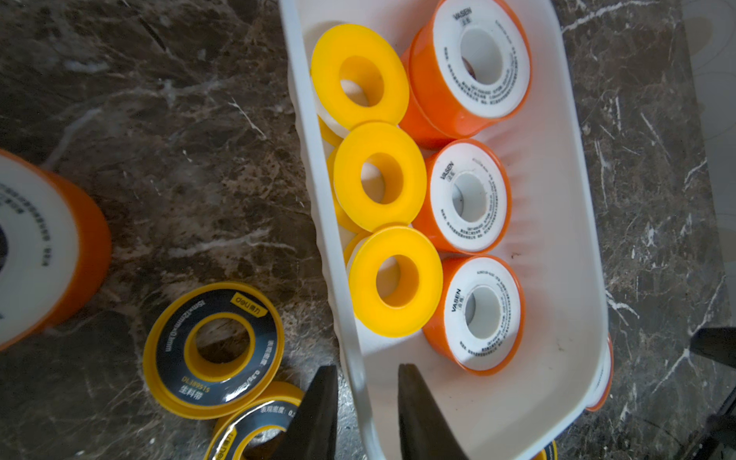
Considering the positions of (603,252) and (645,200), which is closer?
(603,252)

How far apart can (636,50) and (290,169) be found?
463 millimetres

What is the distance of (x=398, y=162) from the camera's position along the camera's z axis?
150 mm

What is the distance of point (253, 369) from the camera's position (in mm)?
125

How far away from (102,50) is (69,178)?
0.192ft

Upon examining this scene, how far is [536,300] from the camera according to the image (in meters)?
0.187

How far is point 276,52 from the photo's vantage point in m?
0.153

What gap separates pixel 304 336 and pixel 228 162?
0.329ft

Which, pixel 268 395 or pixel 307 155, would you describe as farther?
pixel 268 395

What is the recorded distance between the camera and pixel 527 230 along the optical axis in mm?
188

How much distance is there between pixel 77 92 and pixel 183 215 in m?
0.066

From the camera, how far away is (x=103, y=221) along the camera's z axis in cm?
11.6

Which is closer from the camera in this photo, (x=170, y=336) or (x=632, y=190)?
(x=170, y=336)

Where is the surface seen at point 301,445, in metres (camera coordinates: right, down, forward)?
(-0.015, 0.047, 0.061)

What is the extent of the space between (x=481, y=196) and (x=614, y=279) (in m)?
0.227

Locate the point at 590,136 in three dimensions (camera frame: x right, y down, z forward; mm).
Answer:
(239, -94, 281)

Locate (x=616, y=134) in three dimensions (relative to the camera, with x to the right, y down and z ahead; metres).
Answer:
(0.286, -0.103, 0.302)

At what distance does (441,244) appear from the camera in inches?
6.51

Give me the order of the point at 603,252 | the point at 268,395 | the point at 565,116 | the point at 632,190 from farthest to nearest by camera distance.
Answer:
the point at 632,190
the point at 603,252
the point at 565,116
the point at 268,395

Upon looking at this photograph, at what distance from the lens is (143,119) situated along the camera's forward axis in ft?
0.413

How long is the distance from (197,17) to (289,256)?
0.423 feet

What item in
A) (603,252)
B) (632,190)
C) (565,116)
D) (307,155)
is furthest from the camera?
(632,190)

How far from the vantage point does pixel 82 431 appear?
11.2 centimetres
